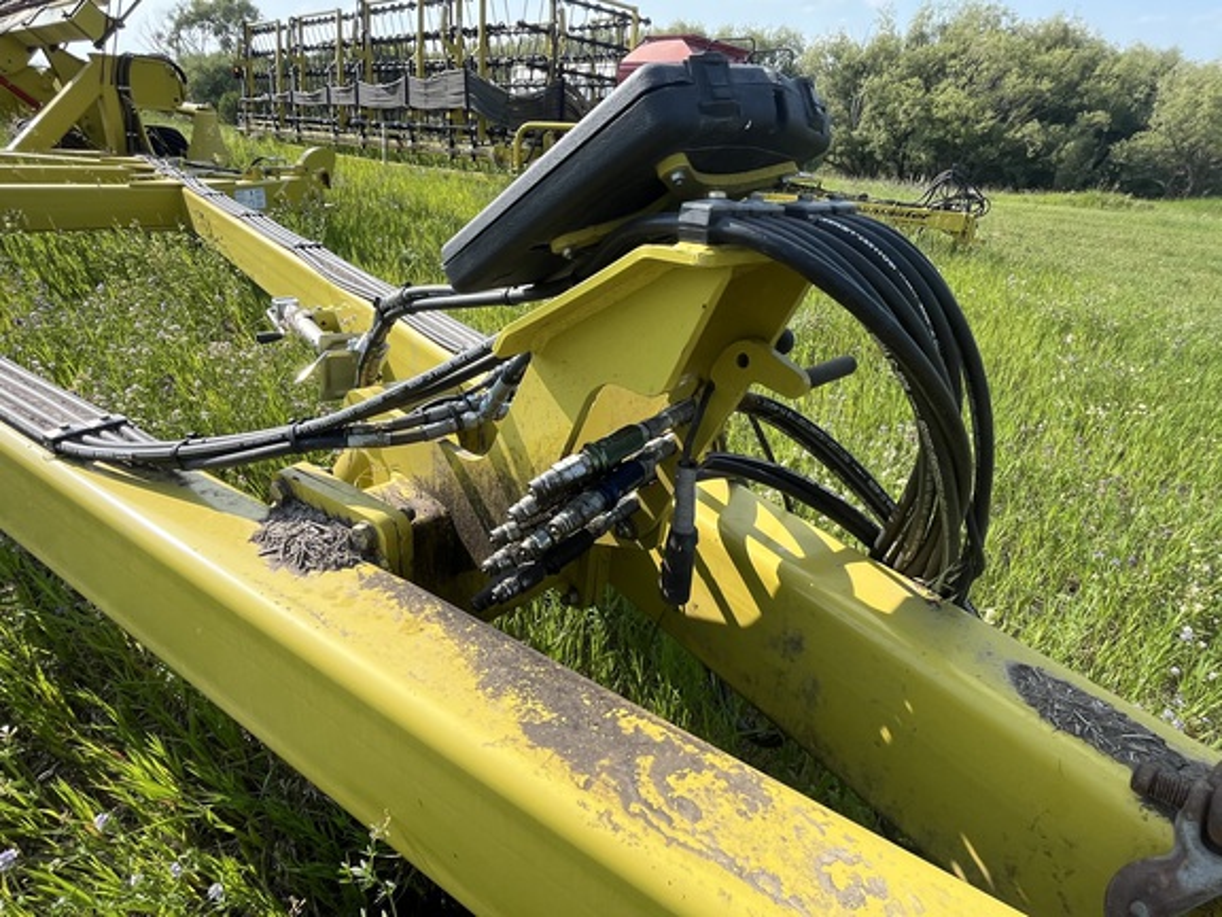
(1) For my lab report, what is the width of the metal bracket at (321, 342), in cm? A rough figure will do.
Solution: 11cm
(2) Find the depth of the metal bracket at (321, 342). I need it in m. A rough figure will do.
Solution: 1.83m
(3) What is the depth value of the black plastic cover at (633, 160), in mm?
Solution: 1110mm
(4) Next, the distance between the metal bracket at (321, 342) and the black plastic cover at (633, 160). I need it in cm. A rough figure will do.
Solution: 87cm
